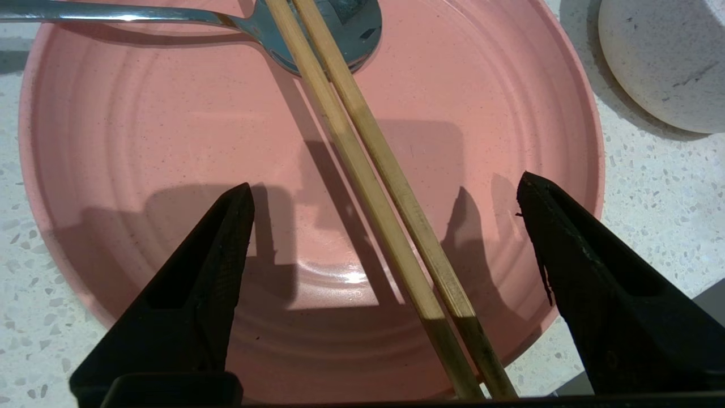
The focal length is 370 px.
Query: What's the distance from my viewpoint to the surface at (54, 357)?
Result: The surface at (54, 357) sits 11.7 centimetres from the camera.
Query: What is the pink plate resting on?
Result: A pale countertop
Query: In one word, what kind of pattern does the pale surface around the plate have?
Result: Speckled
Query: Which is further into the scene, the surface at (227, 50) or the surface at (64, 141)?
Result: Comparing the surface at (64, 141) and the surface at (227, 50), the more distant object is the surface at (227, 50).
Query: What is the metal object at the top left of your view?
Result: It is a spoon.
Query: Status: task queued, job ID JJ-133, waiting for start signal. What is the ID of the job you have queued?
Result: The queued job's ID is JJ-133.
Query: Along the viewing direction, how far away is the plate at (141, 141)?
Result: From the lens, the plate at (141, 141) is about 13.3 centimetres away.
